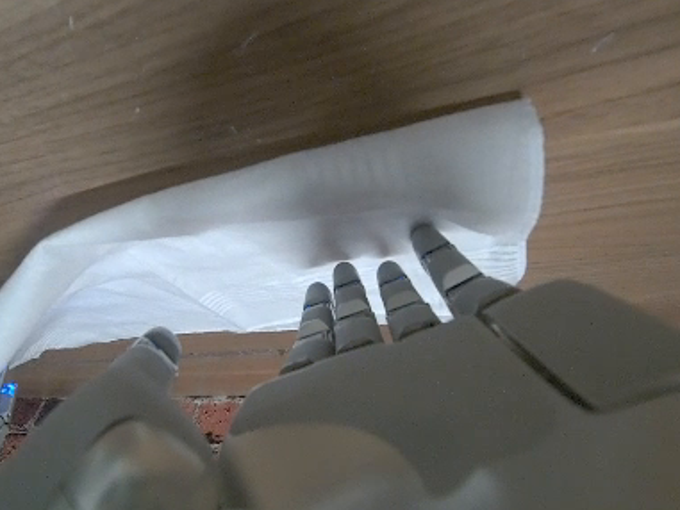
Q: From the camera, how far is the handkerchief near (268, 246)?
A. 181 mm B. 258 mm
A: A.
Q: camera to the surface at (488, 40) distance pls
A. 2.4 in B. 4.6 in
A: B.
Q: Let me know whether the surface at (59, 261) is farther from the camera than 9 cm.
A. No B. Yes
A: B.
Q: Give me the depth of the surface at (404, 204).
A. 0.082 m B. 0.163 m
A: B.
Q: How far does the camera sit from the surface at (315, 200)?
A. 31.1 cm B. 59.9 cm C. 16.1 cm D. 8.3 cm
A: C.
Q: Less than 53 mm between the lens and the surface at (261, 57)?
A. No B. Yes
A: A.
